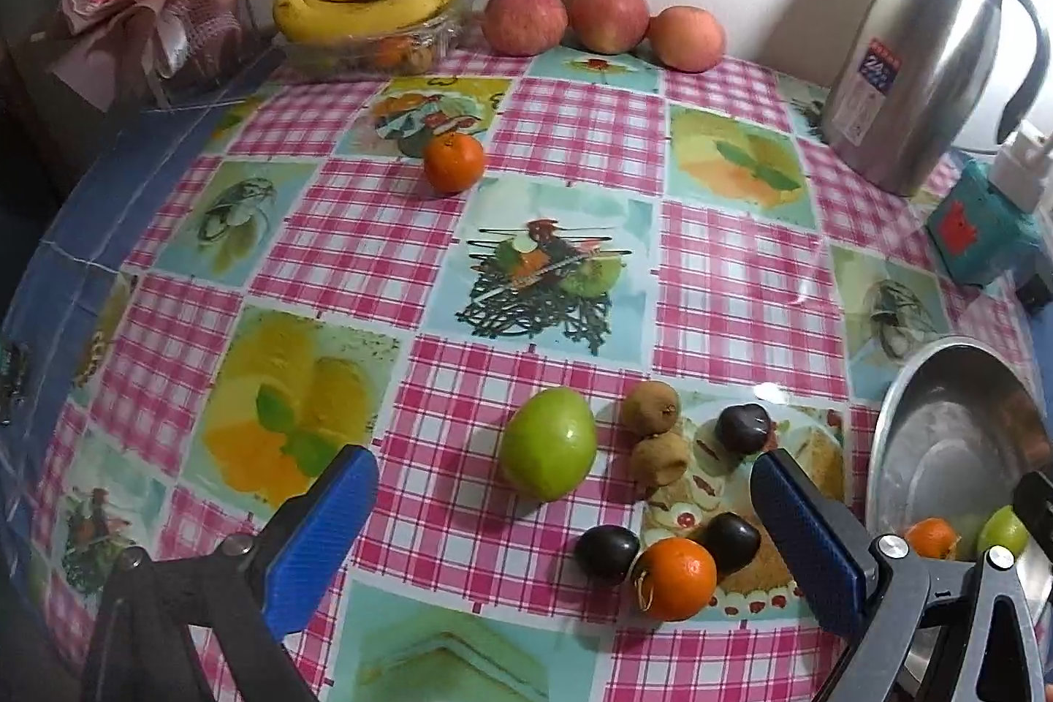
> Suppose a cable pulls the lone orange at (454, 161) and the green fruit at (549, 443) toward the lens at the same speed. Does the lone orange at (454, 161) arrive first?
no
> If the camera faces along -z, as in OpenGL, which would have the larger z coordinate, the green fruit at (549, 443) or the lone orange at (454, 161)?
the green fruit
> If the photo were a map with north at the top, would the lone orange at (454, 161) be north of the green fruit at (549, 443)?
yes
